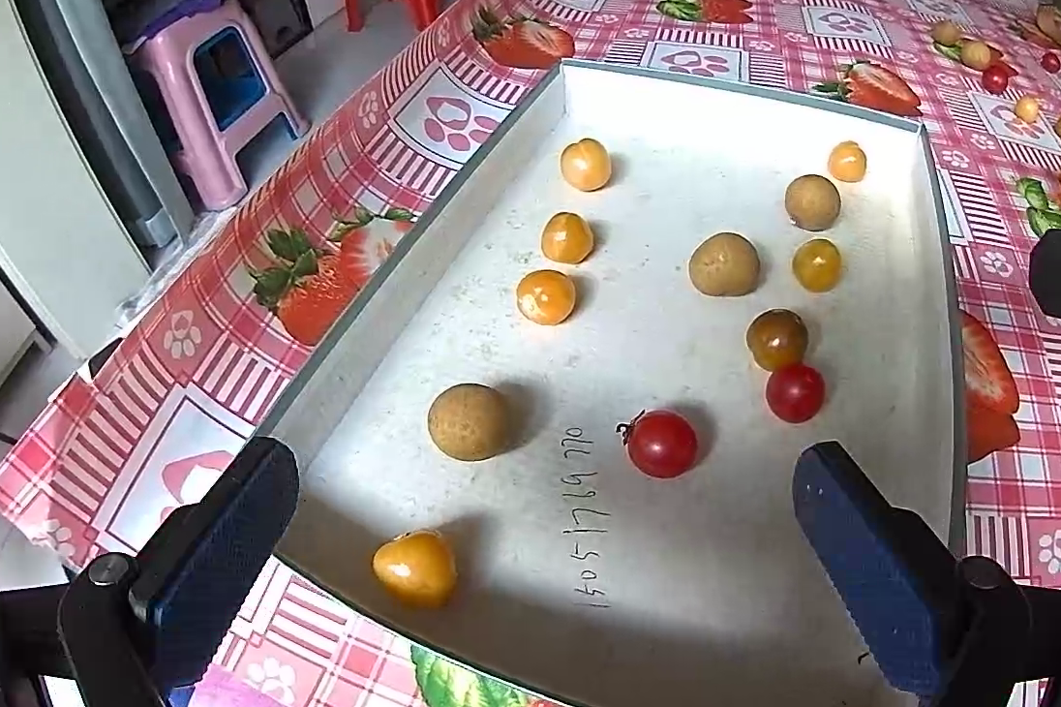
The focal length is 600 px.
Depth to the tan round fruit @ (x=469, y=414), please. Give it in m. The camera is 0.180m from the tan round fruit @ (x=469, y=414).
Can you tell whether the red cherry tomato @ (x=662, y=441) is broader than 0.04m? no
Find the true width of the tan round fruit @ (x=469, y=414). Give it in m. About 0.026m, judging by the image.
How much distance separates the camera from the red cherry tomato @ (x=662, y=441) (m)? Maybe 0.174m.
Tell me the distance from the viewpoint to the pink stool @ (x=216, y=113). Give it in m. Close to 1.301m.
